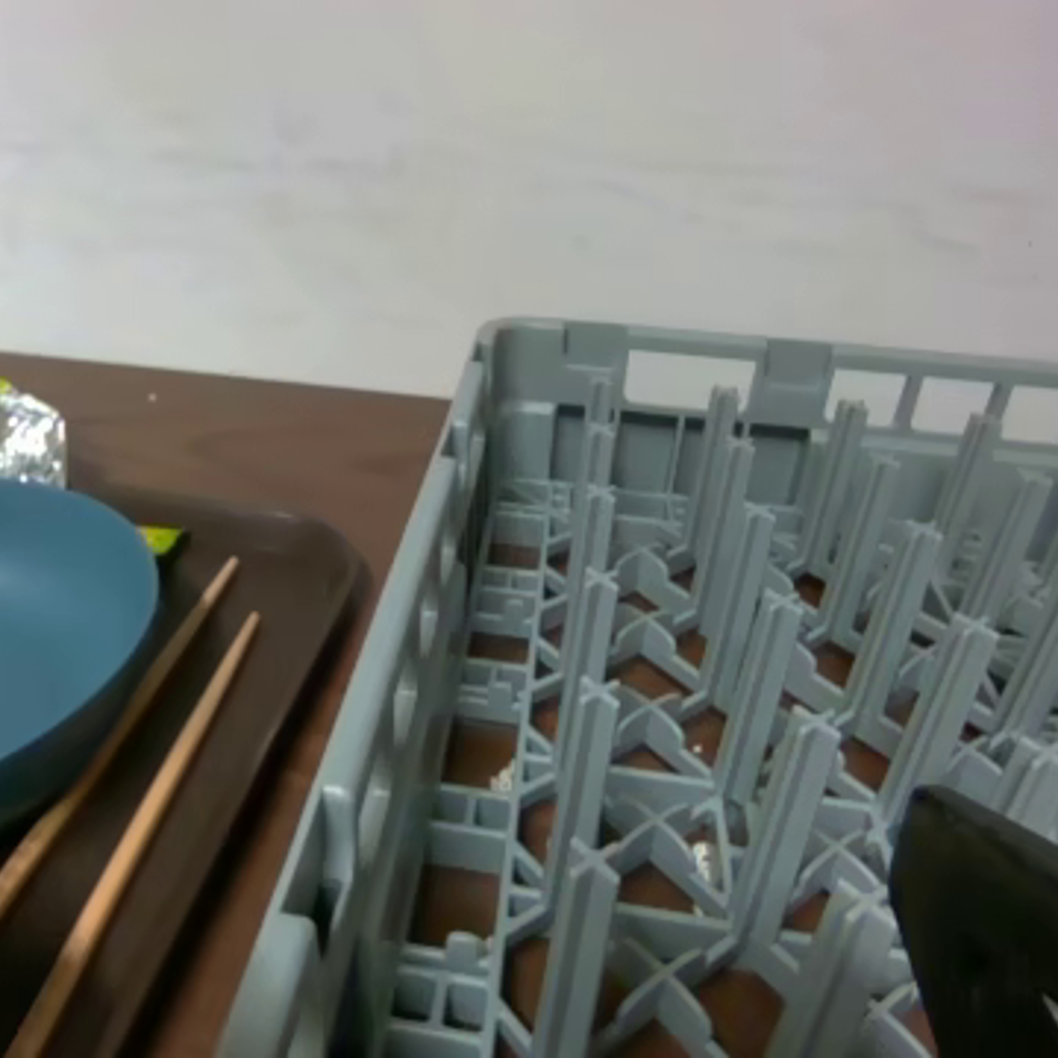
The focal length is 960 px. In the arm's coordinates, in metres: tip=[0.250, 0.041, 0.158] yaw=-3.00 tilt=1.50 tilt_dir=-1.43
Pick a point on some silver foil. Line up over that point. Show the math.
Silver foil: at (10, 445)
Where the gripper would land: below the picture
Gap right in the picture ≈ -0.200 m
Gap up in the picture ≈ 0.367 m
Picture right, in the arm's axes = (cos(yaw), sin(yaw)) = (cos(-3.00), sin(-3.00)) = (-0.990, -0.141)
Picture up, in the arm's axes = (-sin(yaw), cos(yaw)) = (0.141, -0.990)
Move = gap right × picture right + gap up × picture up = -0.200 × (-0.990, -0.141) + 0.367 × (0.141, -0.990) = (0.250, -0.335) m
New position = tip + move = (0.250, 0.041) + (0.250, -0.335) = (0.500, -0.294) m
Length of the move = √(0.250² + (-0.335)²) = 0.418 m
Lined up before the move (within 0.02 m)? 0.418 ≥ 0.02, so no
